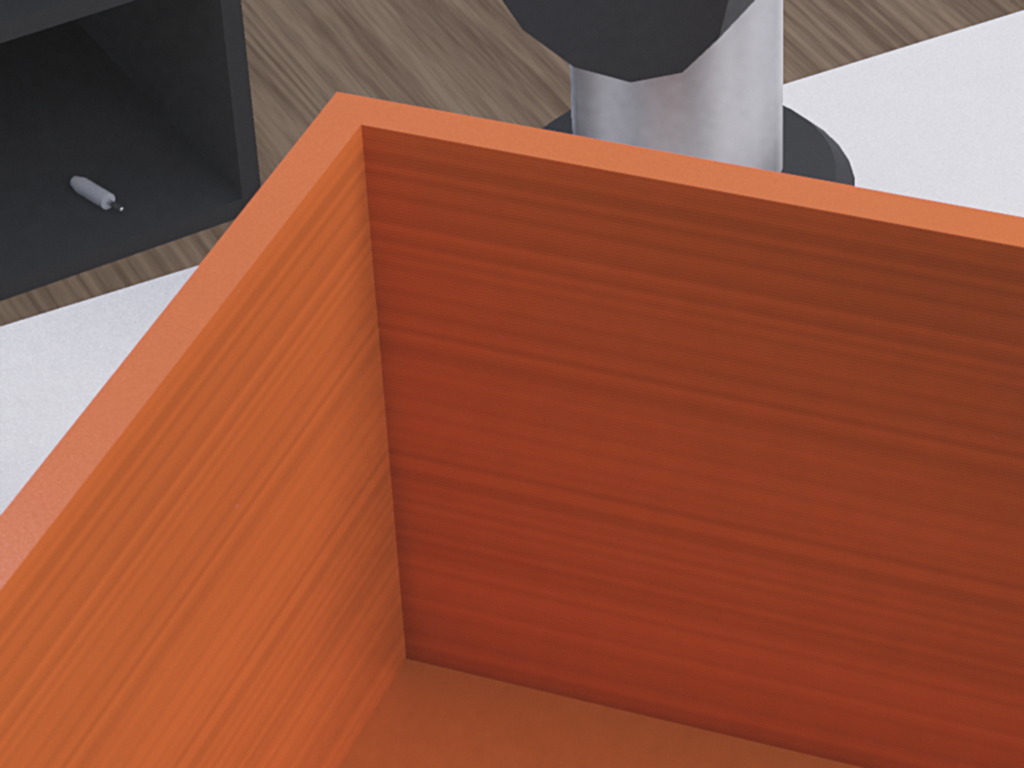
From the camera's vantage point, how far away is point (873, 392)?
1.826 feet

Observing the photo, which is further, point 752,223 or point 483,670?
point 483,670

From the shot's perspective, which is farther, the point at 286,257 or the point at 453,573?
the point at 453,573

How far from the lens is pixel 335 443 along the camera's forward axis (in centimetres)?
58.1

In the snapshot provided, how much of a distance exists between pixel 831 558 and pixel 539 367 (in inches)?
2.31

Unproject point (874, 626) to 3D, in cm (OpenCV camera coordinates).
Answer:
(6.2, 4.1, 58.7)

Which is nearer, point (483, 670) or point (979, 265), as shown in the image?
point (979, 265)

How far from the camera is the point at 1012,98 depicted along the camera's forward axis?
781mm

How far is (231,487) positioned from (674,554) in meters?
0.089

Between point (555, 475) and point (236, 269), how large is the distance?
0.280ft

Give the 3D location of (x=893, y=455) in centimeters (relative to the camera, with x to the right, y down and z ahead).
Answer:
(6.2, 1.2, 56.3)

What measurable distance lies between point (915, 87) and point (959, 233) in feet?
0.851

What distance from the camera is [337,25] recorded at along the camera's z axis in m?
2.245

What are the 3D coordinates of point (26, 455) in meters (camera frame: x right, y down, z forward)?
(-0.097, 0.014, 0.693)

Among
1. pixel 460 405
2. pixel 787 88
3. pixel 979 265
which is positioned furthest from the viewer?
pixel 787 88

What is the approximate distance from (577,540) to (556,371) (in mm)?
36

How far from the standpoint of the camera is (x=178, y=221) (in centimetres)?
205.2

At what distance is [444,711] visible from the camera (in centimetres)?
62.4

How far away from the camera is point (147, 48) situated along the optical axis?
6.988ft

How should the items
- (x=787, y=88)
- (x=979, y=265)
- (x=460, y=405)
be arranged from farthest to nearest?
(x=787, y=88)
(x=460, y=405)
(x=979, y=265)

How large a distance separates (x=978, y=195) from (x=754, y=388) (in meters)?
0.200

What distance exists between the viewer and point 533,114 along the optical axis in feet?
7.055

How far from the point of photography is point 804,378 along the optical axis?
560 millimetres
